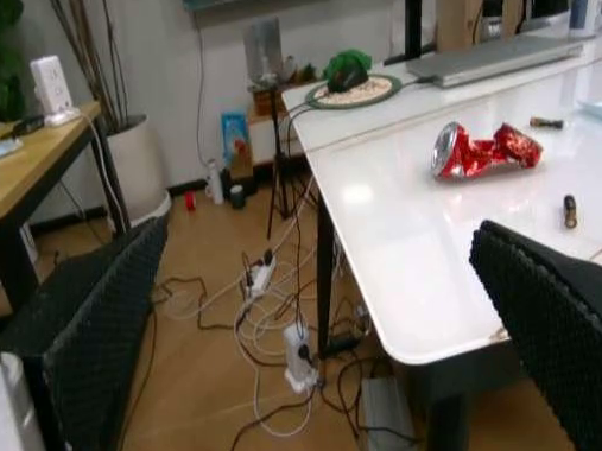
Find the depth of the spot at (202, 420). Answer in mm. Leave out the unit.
1291
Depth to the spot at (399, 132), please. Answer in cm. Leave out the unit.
62.5
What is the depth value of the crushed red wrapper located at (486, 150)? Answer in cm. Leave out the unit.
48.2
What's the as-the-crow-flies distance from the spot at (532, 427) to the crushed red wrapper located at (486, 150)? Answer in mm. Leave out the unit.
924
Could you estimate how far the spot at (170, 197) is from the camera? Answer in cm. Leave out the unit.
269.5
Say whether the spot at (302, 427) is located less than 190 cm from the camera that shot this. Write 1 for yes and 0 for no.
1
